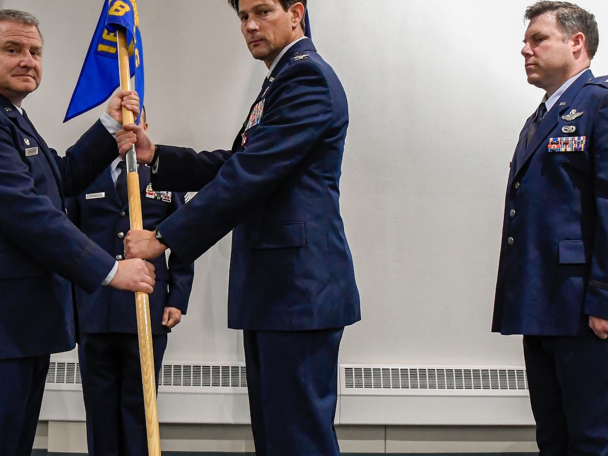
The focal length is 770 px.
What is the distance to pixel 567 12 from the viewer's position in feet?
7.72

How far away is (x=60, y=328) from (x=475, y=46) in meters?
2.92

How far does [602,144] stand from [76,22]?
2696mm

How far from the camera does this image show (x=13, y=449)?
184 centimetres

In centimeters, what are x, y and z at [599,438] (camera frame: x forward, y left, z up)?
(207, -78, -56)

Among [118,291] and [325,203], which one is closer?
[325,203]

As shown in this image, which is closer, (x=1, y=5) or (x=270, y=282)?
(x=270, y=282)

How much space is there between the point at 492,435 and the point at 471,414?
0.60 feet

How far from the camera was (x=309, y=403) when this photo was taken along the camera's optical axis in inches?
74.0

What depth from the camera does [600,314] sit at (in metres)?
2.05

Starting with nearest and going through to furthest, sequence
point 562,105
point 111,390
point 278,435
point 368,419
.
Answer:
point 278,435
point 562,105
point 111,390
point 368,419

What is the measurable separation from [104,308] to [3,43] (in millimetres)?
1190

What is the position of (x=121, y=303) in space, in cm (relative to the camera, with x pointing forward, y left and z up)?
(287, 70, -29)

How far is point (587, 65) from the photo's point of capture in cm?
239

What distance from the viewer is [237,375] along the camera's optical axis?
371cm

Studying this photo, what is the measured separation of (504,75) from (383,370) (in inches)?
65.3

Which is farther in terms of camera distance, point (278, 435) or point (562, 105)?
point (562, 105)

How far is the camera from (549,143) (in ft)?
7.39

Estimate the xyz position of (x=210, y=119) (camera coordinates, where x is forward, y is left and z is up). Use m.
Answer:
(3.88, 0.48, 0.55)

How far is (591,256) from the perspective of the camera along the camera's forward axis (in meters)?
2.16

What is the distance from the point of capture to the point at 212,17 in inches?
154

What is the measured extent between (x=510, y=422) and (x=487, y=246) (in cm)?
89

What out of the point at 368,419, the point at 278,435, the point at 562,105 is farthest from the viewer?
the point at 368,419
